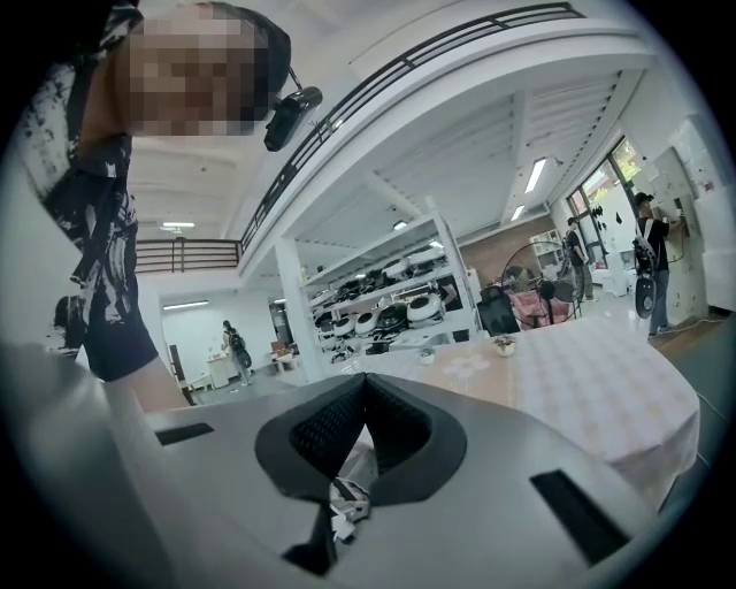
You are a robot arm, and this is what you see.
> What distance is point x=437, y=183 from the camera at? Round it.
approximately 2.5m
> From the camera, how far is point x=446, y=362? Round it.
approximately 0.7m
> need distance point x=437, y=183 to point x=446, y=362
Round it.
approximately 2.9m
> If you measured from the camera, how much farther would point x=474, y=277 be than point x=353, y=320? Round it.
approximately 3.4m
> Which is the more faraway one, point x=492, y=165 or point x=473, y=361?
point x=492, y=165
